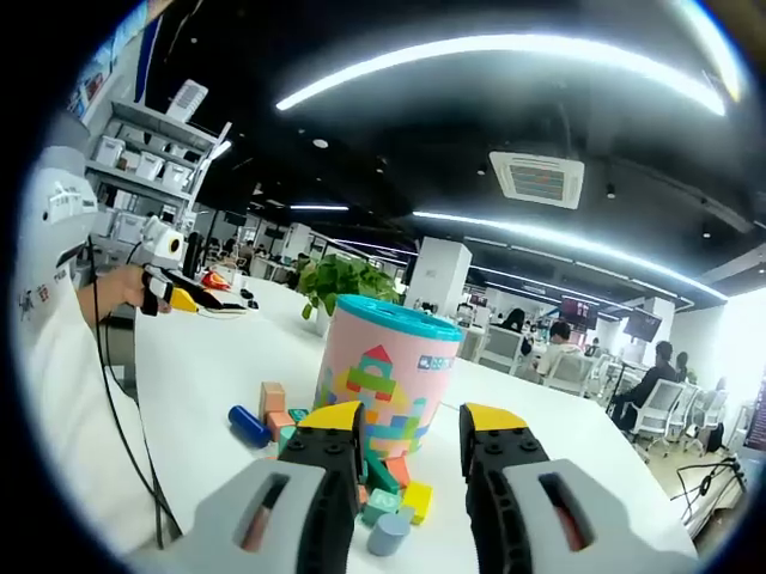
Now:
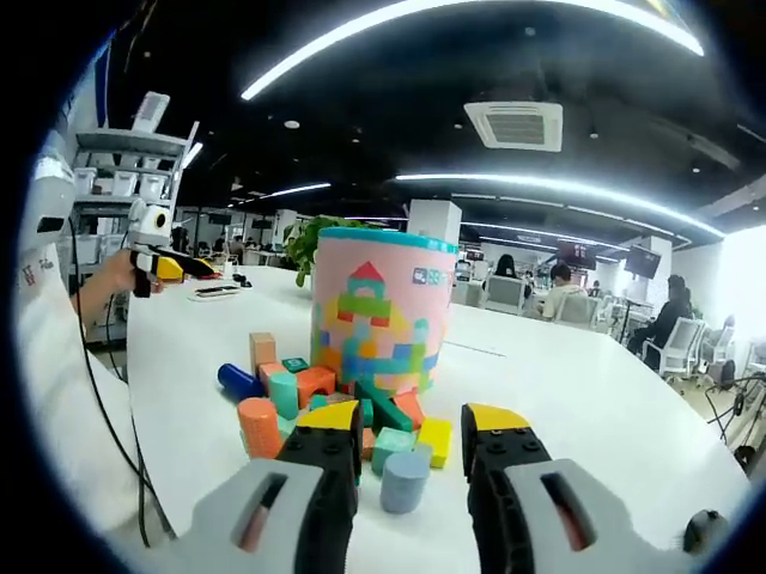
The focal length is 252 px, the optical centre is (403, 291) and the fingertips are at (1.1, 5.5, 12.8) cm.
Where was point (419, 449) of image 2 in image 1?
[402, 511]
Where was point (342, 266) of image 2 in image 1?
[357, 343]
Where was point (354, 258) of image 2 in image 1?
[368, 340]
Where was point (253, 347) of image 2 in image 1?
[264, 395]
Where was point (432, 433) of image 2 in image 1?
[415, 496]
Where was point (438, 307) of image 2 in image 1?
[437, 389]
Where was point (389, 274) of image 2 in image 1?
[397, 358]
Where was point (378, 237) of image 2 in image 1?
[392, 324]
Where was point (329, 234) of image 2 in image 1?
[348, 308]
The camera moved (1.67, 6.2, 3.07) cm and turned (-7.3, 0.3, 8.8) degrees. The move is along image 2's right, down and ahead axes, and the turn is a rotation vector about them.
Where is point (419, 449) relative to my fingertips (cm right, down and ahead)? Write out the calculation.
Same point in image 1: (402, 511)
Lens distortion: too large to triangulate
Depth by eye ≈ 17.1 cm
Right of the camera ≈ 1.2 cm
Down from the camera ≈ 12.5 cm
Offset = (right, down, depth) - fingertips = (1.2, 12.5, 17.1) - (1.1, 5.5, 12.8) = (0.1, 7.0, 4.3) cm
Between the fingers? no
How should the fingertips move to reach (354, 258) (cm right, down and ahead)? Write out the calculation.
Same point in image 1: (368, 340)
Lens distortion: small
Without the rotation = (368, 340) rotated by (7.3, -0.3, -8.8) degrees = (373, 312)
Parallax in y = 312 - 258 = 54 px
Pixels from centre = 312 - 291 = 21 px
Depth = (focal length · move down - pixels from centre · move ahead) / parallax = (252 · 6.2 - 21 · 3.07) / 54 = (1562.4 - 64.47) / 54 = 1497.93 / 54 = 27.7 cm
Right of the camera = (x - centre x) · depth / focal length = (354 - 403) · 27.7 / 252 = -5.4 cm
Down from the camera = (y - centre y) · depth / focal length = (258 - 291) · 27.7 / 252 = -3.6 cm
Offset = (right, down, depth) - fingertips = (-5.4, -3.6, 27.7) - (1.1, 5.5, 12.8) = (-6.5, -9.1, 14.9) cm
Between the fingers? no
